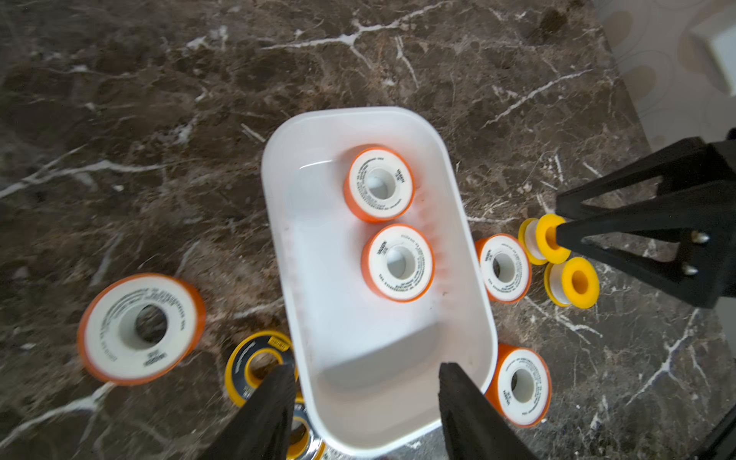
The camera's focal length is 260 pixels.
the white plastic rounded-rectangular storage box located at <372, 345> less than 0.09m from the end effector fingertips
No.
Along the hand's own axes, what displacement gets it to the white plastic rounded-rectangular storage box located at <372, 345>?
Right: 7mm; down: 121mm; forward: 115mm.
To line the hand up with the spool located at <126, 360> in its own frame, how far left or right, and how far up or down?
Left: 169mm; down: 71mm.
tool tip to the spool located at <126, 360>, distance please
193mm.
